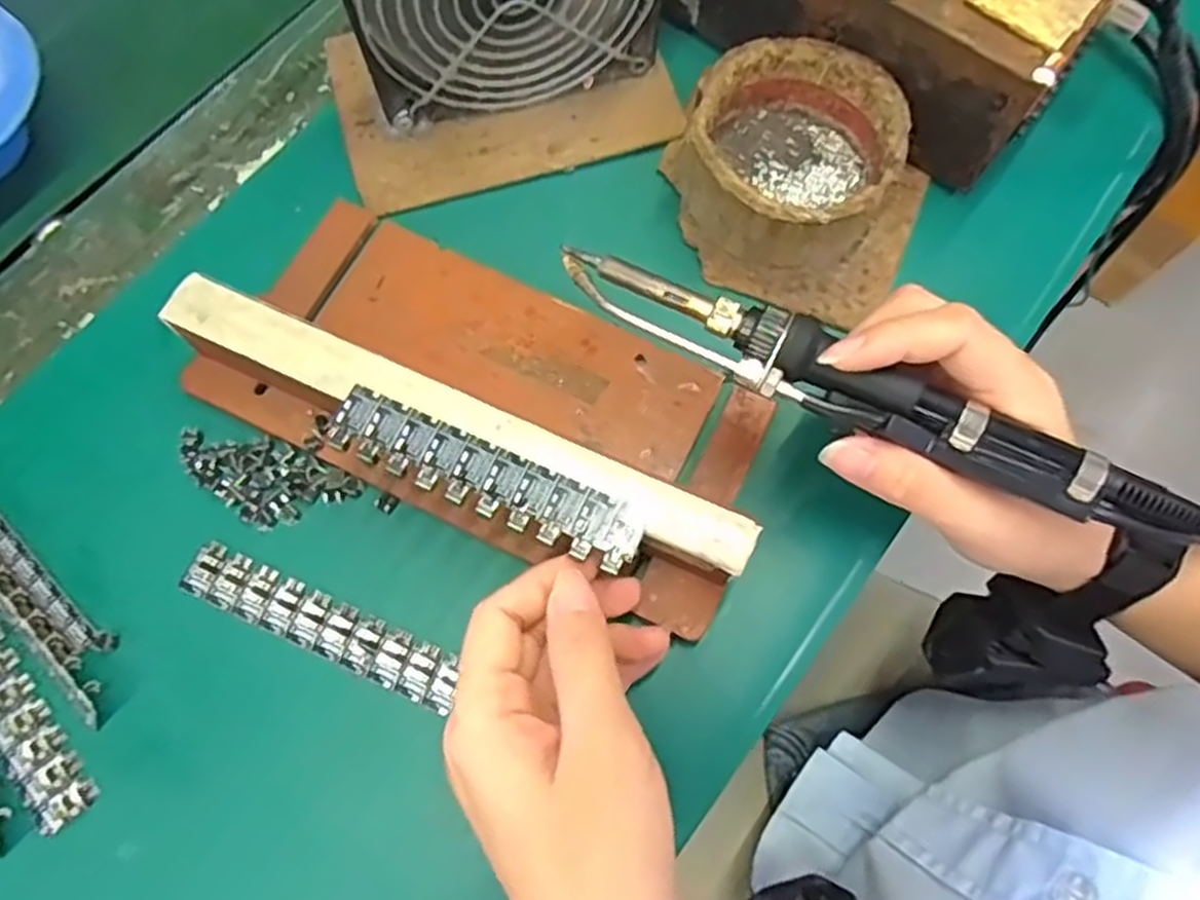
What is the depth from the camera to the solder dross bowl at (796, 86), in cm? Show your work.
Opposite edges: (684, 133), (909, 133)
True size parallel to the image plane: about 9.1 cm
Size in pixels = 909 - 684 = 225 px
Focal length: about 820 px
Depth = focal length * true size / size in pixels = 820 * 9.1 / 225 = 33.2 cm
